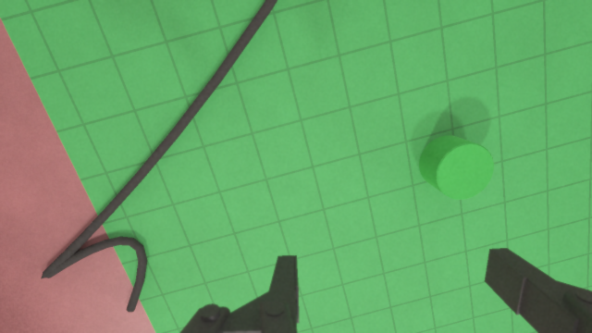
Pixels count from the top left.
Query: is the camera less than 40 centimetres away from the cylinder at pixel (456, 166)
Answer yes or no.
Result: Yes
Query: how far is it the cylinder at pixel (456, 166) to pixel (45, 191)
Result: 25.2 centimetres
Query: How far back from the lens is pixel (178, 199)?
Result: 20.6 centimetres
Query: Please report how much more distance separates the camera from pixel (568, 268) than from pixel (341, 24).
Result: 6.3 centimetres
Query: Depth reading at pixel (149, 118)?
Result: 19.1 centimetres
